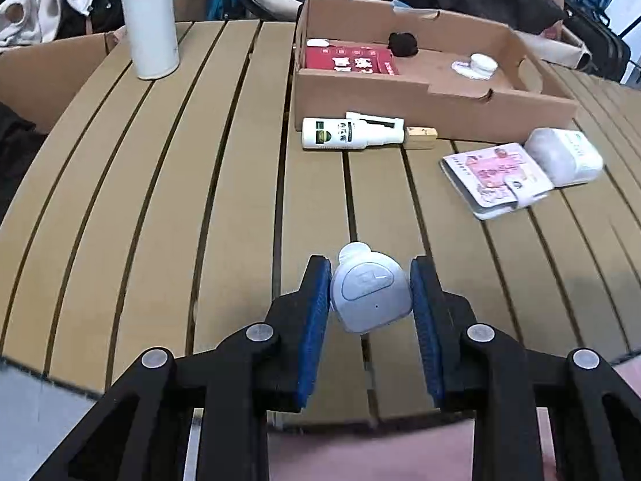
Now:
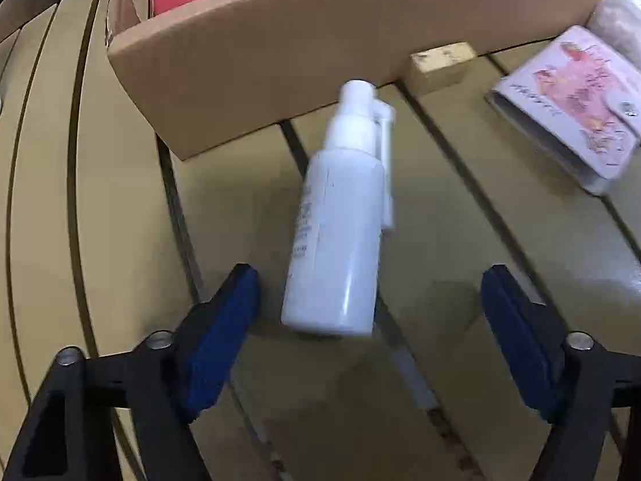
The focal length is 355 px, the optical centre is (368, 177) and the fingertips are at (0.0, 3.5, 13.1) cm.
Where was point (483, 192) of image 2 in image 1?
[418, 202]
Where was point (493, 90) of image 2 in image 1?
[443, 157]
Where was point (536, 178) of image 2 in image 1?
[450, 202]
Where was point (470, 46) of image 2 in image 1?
[436, 131]
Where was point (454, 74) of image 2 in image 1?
[426, 143]
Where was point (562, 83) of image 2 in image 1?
[481, 164]
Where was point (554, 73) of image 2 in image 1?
[480, 159]
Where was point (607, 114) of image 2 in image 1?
[501, 184]
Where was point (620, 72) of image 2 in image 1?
[529, 170]
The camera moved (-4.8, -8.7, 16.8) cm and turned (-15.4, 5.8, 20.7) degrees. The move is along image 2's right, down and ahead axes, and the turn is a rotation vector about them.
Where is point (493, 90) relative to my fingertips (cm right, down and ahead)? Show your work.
Match in image 1: (443, 157)
Lens distortion: small
With the camera's turn undone = (443, 157) rotated by (15.4, -5.8, -20.7) degrees = (380, 40)
Parallax in x = 380 − 493 = -113 px
Pixels from centre = 380 − 368 = 12 px
Depth = (focal length × move right − pixels from centre × move ahead) / parallax = (355 × (-4.8) − 12 × 16.8) / (-113) = (-1704 − 201.6) / (-113) = -1905.6 / (-113) = 16.9 cm
Right of the camera ≈ 6.4 cm
Down from the camera ≈ -4.4 cm
Offset = (right, down, depth) − fingertips = (6.4, -4.4, 16.9) − (0.0, 3.5, 13.1) = (6.4, -7.9, 3.8) cm
Between the fingers? no
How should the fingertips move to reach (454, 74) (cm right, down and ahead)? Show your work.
Match in image 1: (426, 143)
Lens distortion: small
With the camera's turn undone = (426, 143) rotated by (15.4, -5.8, -20.7) degrees = (358, 31)
Parallax in x = 358 − 454 = -96 px
Pixels from centre = 358 − 368 = -10 px
Depth = (focal length × move right − pixels from centre × move ahead) / parallax = (355 × (-4.8) − (-10) × 16.8) / (-96) = (-1704 − (-168)) / (-96) = -1536 / (-96) = 16.0 cm
Right of the camera ≈ 4.1 cm
Down from the camera ≈ -4.9 cm
Offset = (right, down, depth) − fingertips = (4.1, -4.9, 16.0) − (0.0, 3.5, 13.1) = (4.1, -8.4, 2.9) cm
Between the fingers? no
